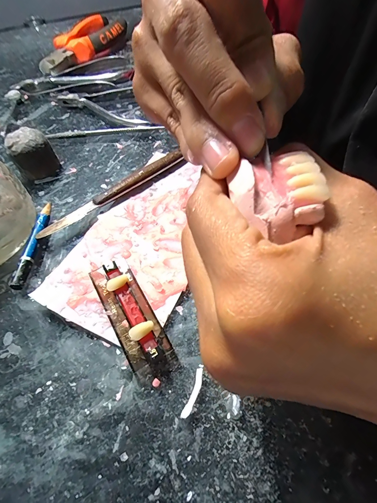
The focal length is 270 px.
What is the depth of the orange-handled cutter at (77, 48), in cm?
33.4
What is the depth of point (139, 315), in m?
0.137
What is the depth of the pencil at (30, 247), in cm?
17.5
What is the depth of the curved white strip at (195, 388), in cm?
12.4
